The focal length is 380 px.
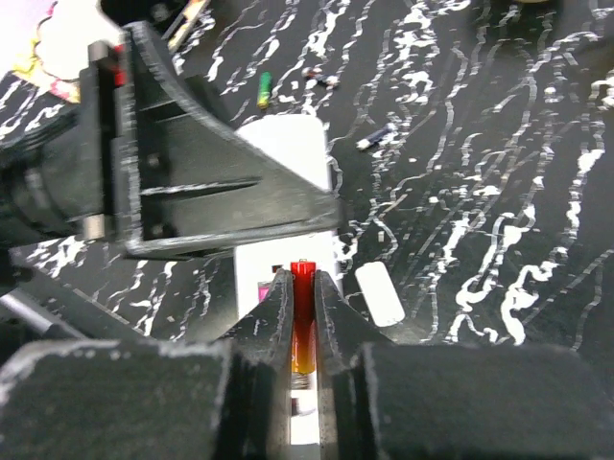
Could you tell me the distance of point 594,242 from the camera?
13.58 inches

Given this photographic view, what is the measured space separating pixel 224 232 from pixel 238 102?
341 mm

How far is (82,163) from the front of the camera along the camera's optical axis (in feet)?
0.508

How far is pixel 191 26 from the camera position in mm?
488

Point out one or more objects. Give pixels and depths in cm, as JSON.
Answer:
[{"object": "white battery cover", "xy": [381, 294], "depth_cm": 35.9}, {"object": "red-orange battery", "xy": [304, 317], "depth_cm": 13.6}]

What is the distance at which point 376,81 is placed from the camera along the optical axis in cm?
42.7

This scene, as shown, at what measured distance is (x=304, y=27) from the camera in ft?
1.518

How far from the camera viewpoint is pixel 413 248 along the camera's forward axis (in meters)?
0.370

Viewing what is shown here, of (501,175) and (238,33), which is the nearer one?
(501,175)

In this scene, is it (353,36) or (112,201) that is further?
(353,36)

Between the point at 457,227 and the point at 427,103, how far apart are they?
0.144 m

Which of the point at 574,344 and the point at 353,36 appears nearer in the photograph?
the point at 574,344

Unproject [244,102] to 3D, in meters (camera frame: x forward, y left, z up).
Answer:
(0.447, 0.079, 0.158)

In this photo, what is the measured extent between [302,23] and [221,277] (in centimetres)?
32.7

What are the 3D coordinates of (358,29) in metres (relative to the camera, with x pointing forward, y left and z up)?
(0.450, -0.057, 0.247)

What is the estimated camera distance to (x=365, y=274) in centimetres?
36.9

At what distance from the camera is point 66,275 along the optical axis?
423 millimetres

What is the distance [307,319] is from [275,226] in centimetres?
3.9
